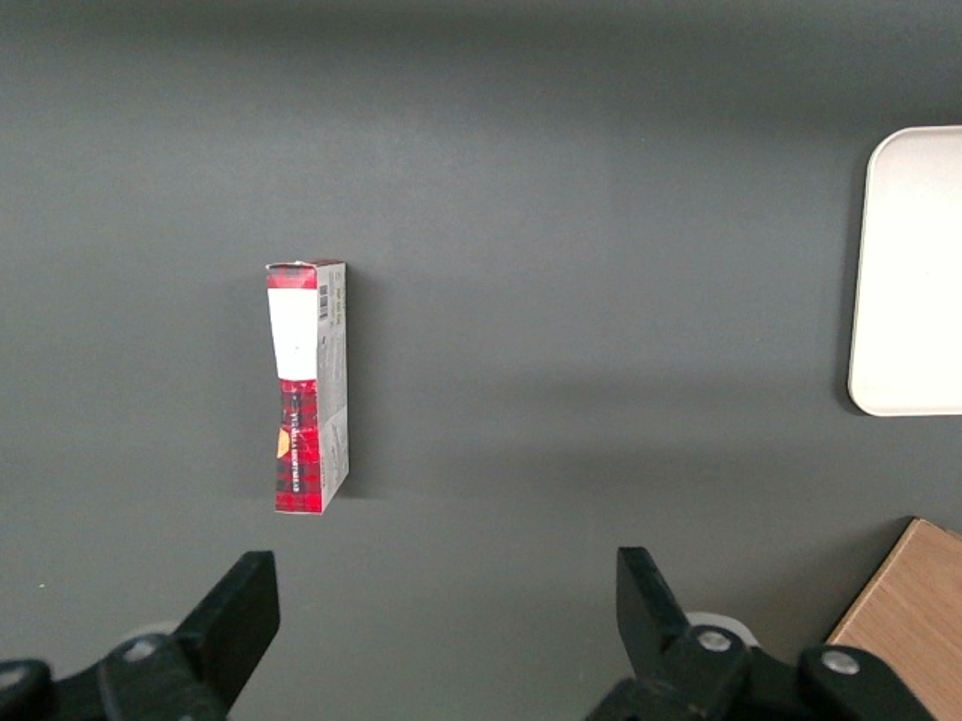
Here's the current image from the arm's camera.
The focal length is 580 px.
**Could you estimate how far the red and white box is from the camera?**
43.7 cm.

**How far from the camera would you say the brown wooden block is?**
54.8 cm.

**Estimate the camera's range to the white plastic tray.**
54.9 cm.

